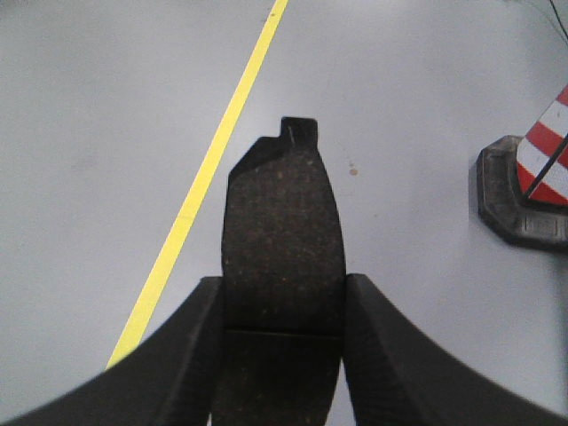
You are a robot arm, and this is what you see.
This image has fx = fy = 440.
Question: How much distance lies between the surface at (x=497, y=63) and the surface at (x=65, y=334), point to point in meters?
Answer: 1.66 m

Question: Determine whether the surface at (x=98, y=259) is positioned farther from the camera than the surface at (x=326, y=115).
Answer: no

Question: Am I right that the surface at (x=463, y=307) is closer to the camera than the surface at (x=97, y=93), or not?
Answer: yes

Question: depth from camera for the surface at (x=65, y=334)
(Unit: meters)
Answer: 1.10 m

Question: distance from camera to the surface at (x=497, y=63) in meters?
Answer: 1.63 m

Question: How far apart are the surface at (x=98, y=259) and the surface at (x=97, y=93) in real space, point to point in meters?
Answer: 0.73 m

